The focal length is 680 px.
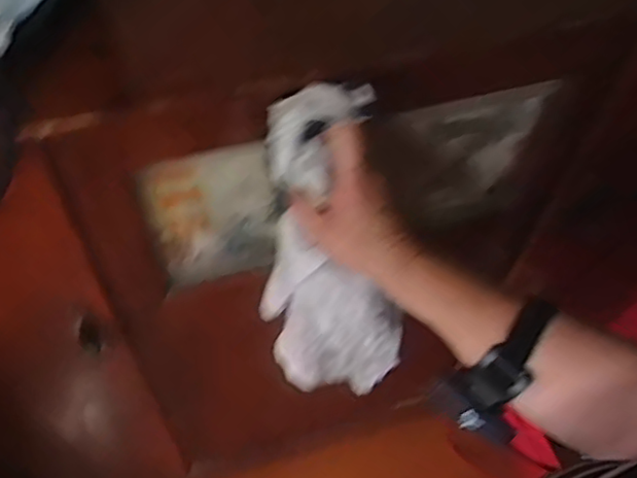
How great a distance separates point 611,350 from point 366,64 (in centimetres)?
60.9

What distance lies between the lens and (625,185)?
4.602 ft

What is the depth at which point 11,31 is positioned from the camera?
45.2cm

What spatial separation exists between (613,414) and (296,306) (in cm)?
27.6

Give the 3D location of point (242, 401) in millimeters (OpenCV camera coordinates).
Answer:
(-161, 342, 1432)

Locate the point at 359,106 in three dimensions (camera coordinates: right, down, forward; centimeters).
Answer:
(3.1, -9.9, 50.9)

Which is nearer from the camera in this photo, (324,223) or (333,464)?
(324,223)

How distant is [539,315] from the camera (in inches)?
19.26

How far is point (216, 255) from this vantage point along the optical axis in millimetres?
769

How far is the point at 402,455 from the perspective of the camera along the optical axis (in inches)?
58.89

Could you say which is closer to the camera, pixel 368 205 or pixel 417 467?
pixel 368 205

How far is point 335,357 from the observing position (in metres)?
0.658

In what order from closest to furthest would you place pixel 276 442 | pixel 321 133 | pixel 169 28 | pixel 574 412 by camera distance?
pixel 574 412, pixel 321 133, pixel 169 28, pixel 276 442

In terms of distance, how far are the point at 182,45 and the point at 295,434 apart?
0.857 m

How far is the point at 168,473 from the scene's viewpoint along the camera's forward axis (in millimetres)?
1299

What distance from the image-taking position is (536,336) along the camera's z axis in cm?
48.6

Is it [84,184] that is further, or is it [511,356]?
[84,184]

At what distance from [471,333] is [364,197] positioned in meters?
0.130

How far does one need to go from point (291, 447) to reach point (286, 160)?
108.4 centimetres

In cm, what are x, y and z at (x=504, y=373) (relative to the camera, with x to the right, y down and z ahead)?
(13.5, 9.7, 49.1)

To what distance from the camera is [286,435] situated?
147.3 centimetres

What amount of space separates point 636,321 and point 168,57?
1.044 metres

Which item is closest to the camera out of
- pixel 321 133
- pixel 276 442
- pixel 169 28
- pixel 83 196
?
pixel 321 133
